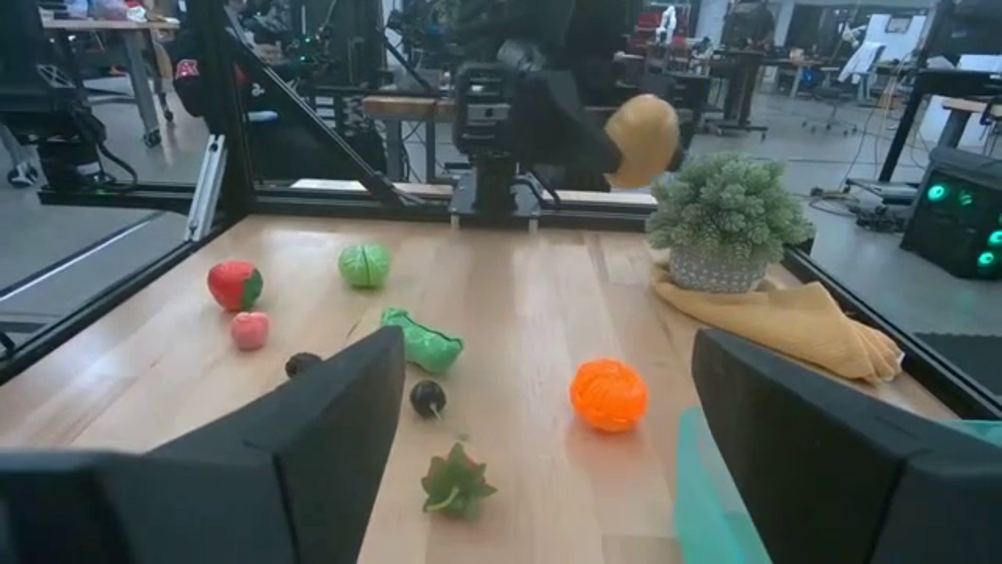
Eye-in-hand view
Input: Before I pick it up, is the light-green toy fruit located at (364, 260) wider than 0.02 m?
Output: yes
